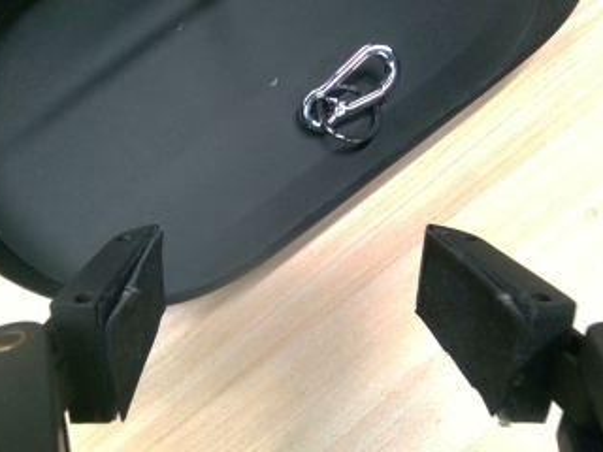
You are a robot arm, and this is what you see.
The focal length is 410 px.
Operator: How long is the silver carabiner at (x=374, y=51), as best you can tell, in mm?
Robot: 51 mm
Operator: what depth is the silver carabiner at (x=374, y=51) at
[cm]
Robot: 18.4 cm
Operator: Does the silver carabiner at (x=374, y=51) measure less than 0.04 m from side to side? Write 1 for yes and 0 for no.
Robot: 1
